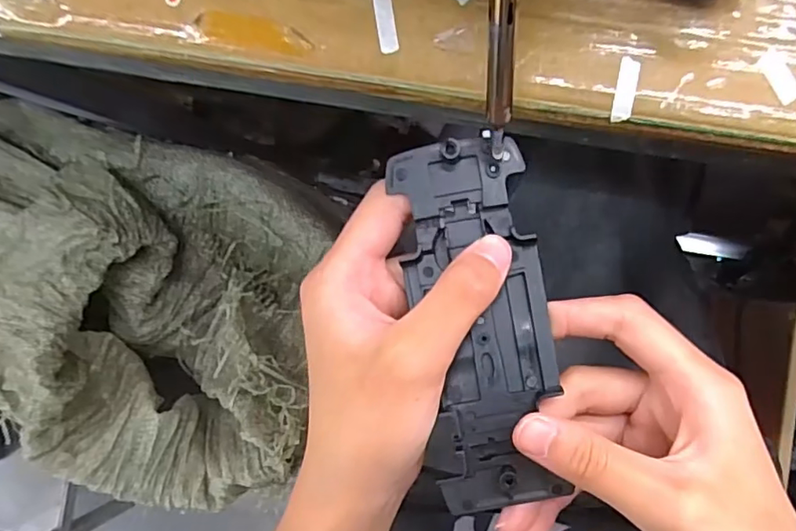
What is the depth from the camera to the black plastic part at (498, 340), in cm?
19.8
